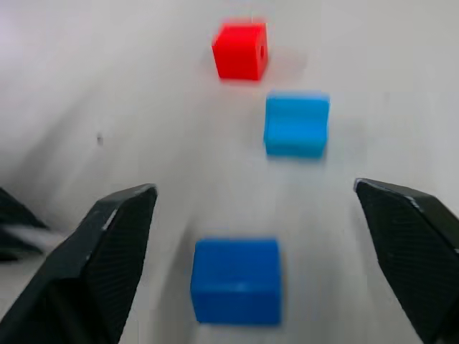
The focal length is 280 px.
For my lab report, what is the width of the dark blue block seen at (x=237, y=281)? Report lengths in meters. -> Looks like 0.031 meters.
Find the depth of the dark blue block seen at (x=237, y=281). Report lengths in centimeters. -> Estimated at 9.4 centimeters.
